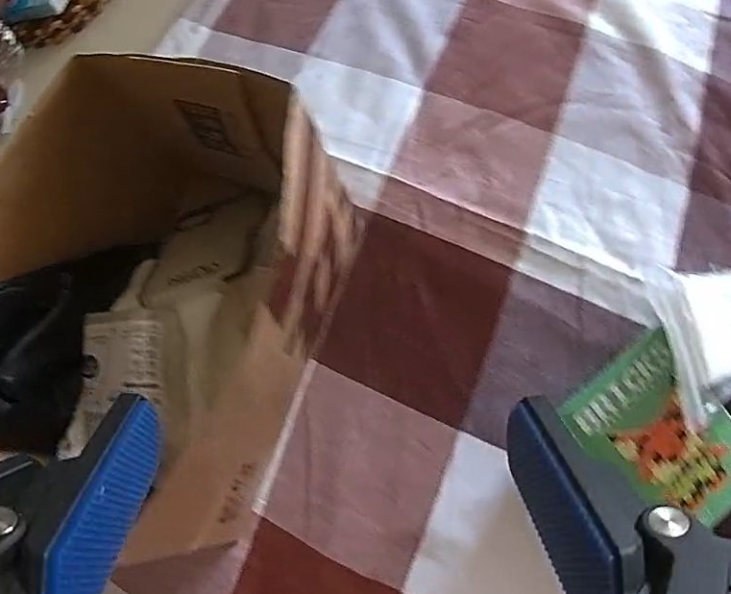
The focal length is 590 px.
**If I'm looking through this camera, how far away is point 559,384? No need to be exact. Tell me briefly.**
Close to 321 millimetres.

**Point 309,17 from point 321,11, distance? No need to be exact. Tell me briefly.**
~11 millimetres

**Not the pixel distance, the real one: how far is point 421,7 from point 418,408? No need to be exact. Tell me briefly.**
~290 millimetres

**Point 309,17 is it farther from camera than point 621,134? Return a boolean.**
true

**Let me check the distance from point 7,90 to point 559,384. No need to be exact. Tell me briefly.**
509 millimetres

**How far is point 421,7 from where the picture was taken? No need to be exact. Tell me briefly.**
Roughly 405 millimetres.

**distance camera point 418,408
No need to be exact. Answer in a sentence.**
The depth is 331 millimetres.

